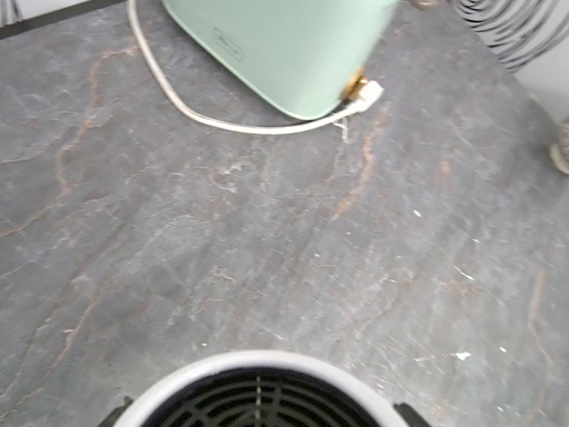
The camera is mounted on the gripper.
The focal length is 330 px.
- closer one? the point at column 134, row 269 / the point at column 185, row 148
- The point at column 134, row 269.
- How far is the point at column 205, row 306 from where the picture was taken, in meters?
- 0.281 m.
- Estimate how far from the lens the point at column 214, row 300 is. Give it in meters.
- 0.285 m.
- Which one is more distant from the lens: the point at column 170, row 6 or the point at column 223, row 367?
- The point at column 170, row 6.
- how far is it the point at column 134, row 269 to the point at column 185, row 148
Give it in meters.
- 0.125 m.
